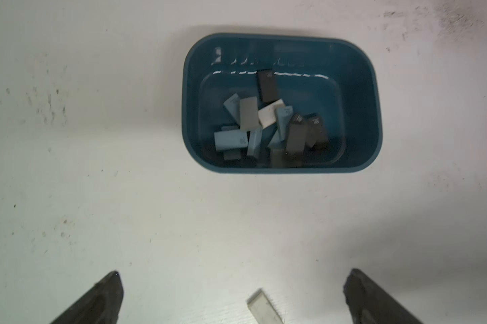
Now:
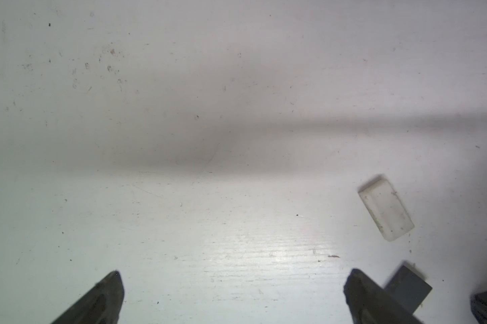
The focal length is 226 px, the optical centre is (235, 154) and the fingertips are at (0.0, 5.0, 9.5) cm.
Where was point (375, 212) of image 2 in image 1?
[258, 318]
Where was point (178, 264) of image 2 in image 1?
out of view
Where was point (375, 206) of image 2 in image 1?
[256, 314]
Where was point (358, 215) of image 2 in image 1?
[249, 321]
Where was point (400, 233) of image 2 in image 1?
out of view
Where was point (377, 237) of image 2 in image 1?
out of view
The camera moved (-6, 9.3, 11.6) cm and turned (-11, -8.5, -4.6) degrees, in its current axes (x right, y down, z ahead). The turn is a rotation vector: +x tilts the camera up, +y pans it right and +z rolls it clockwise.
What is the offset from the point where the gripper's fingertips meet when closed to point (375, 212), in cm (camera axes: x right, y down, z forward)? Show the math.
Same point in image 1: (258, 318)
Lens distortion: small
Corrected for the turn = (258, 318) rotated by (11, 8.5, 4.6) degrees = (278, 264)
Disparity in x = 278 - 375 = -97 px
Pixels from centre = 278 - 235 = 43 px
Depth = (focal length · move right - pixels from centre · move ahead) / disparity = (226 · (-6) - 43 · 11.6) / (-97) = (-1356 - 498.8) / (-97) = -1854.8 / (-97) = 19.1 cm
Right of the camera ≈ 11.8 cm
Down from the camera ≈ 4.6 cm
From the fingertips = (right, down, depth) - fingertips = (11.8, 4.6, 19.1) - (0.0, 5.0, 9.5) = (11.8, -0.4, 9.6) cm
Between the fingers? no
